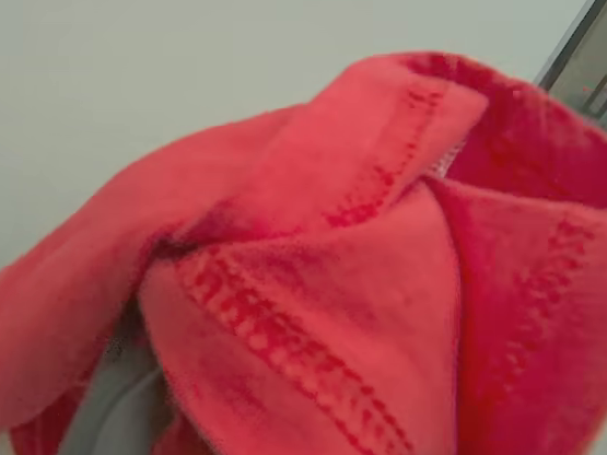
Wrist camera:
**What depth does the camera see the surface at (22, 128) at? Roughly is fine.**
50 centimetres.

**Could you estimate how far the surface at (50, 141) is from the camera? Roughly is fine.**
53 centimetres.

**How far does the camera sit from the surface at (21, 155)? Roughly is fine.**
52 centimetres.

**Estimate the camera's range to the surface at (10, 150). Roughly is fine.**
51 centimetres.

**Please tell me the depth of the surface at (6, 144) as seen from the camera. Roughly is fine.**
50 centimetres.

**How far is it from the surface at (22, 128) over to the surface at (60, 186)? Roughly is fine.**
9 centimetres.

**If I drew a straight line from the surface at (117, 65) to the surface at (6, 144), how long would it be? Roughly is fine.**
14 centimetres.

**How far does the camera sit from the surface at (60, 186)? Roughly is fine.**
57 centimetres.

